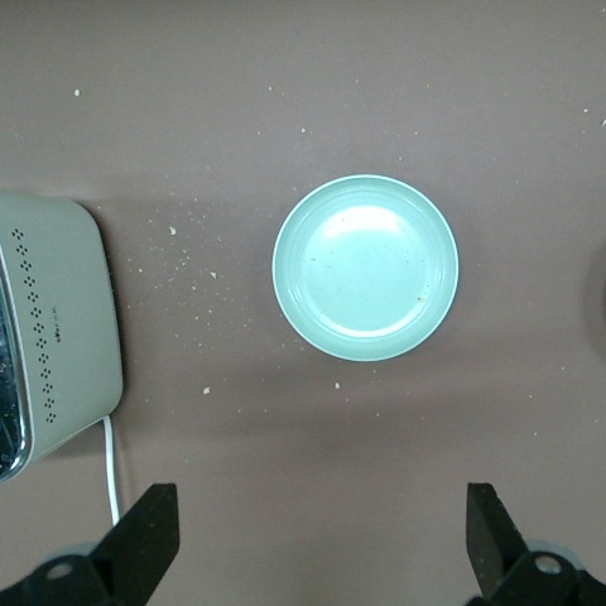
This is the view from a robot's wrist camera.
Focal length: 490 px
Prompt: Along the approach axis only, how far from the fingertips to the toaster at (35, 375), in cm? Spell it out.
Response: Twenty-three centimetres.

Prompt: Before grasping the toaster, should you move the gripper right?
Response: No.

